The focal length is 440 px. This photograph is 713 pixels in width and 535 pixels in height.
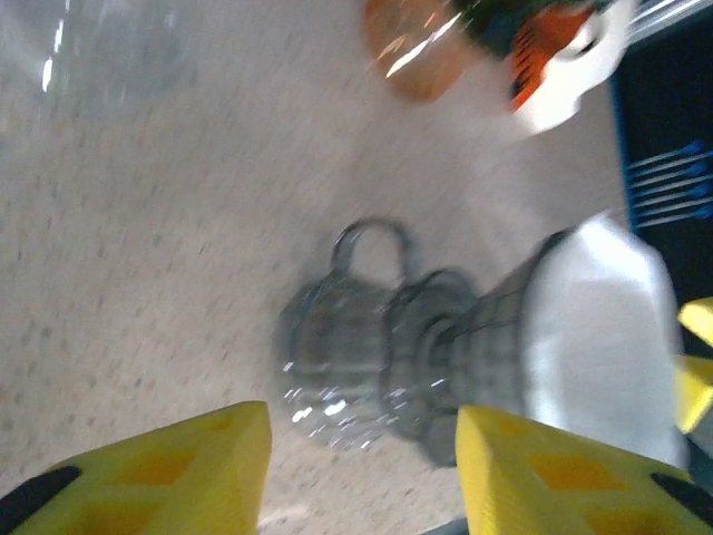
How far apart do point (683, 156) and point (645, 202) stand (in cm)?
8.8

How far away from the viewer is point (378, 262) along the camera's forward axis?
1.103ft

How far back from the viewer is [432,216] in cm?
38.8

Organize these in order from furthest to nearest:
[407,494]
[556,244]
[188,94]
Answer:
1. [407,494]
2. [188,94]
3. [556,244]

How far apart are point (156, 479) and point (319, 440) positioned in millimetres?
222

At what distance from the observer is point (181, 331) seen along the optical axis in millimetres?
235

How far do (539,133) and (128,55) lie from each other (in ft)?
1.580

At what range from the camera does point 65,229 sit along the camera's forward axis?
0.684ft

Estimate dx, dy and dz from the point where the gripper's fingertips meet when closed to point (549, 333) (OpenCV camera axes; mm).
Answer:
(59, -13, 41)

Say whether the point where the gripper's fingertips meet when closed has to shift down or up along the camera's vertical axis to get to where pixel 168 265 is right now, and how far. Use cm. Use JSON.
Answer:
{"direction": "up", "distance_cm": 3.5}

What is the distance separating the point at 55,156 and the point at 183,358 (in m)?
0.119

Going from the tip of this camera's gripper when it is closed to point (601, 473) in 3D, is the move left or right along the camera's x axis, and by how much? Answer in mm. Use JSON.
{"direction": "right", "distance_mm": 35}

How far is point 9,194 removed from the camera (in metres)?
0.197

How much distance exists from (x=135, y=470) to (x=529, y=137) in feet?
1.841

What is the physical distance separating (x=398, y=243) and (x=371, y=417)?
174 mm

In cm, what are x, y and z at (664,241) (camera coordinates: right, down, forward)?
(51.4, -4.3, 71.7)

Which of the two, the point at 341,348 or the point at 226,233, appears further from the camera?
the point at 226,233

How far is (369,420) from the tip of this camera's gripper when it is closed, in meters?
0.126

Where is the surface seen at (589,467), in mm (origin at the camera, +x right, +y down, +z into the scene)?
(36, 31, 67)

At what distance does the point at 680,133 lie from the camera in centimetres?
71.8

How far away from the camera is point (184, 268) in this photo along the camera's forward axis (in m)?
0.242

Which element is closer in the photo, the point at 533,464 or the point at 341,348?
the point at 533,464

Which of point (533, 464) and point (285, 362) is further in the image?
point (285, 362)

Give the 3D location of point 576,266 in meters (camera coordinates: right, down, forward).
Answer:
(0.079, 0.000, 0.155)

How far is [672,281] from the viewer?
2.300ft

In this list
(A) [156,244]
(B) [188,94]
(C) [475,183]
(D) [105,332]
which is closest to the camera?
(D) [105,332]

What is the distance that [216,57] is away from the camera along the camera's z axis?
276 millimetres
